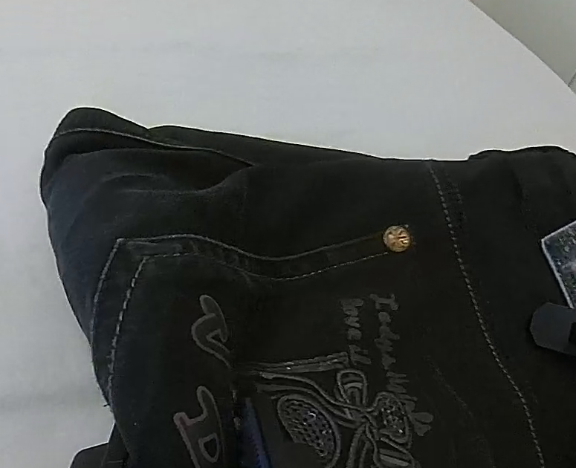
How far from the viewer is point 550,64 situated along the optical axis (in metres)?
1.315

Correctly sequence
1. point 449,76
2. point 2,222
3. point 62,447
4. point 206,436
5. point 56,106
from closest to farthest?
1. point 206,436
2. point 62,447
3. point 2,222
4. point 56,106
5. point 449,76

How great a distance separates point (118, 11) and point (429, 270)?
0.279 metres

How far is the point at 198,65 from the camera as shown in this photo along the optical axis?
0.869ft

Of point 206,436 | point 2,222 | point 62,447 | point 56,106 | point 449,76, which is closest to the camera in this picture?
point 206,436

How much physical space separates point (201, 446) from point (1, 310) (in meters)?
0.096

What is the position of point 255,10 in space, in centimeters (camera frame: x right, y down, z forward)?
(-1.8, -18.1, 34.5)

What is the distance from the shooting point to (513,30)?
1.426 meters

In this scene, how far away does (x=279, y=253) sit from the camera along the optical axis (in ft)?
0.496

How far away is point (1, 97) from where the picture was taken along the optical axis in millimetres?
209

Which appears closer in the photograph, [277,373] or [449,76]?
[277,373]

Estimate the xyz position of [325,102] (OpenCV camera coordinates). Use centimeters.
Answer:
(2.5, -7.9, 27.2)

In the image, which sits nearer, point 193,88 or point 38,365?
point 38,365

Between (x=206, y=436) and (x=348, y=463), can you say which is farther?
(x=348, y=463)

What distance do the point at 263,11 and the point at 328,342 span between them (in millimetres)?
298

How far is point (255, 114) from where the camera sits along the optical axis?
0.244m

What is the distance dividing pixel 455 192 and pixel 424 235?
1.24 inches

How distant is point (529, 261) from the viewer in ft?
0.597

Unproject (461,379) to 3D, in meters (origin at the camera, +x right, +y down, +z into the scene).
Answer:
(0.061, 0.047, 0.146)

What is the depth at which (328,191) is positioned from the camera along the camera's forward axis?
172mm

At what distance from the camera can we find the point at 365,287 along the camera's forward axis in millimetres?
157

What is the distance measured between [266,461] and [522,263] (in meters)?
0.147

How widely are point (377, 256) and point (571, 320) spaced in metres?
0.086
